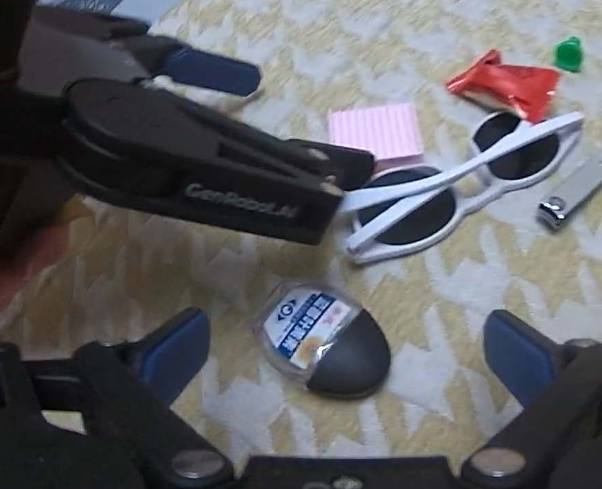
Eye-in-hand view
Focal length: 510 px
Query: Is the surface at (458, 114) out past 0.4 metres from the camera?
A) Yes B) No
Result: B) No
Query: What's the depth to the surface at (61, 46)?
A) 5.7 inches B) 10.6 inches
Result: A) 5.7 inches
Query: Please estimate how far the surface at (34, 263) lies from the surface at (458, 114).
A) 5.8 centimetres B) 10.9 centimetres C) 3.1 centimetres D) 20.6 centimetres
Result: D) 20.6 centimetres
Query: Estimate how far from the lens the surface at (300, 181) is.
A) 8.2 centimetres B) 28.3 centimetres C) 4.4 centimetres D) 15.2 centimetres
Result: D) 15.2 centimetres
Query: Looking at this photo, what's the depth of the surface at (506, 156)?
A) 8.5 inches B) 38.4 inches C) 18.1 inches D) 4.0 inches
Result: A) 8.5 inches
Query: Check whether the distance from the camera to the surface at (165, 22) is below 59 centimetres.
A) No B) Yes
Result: B) Yes
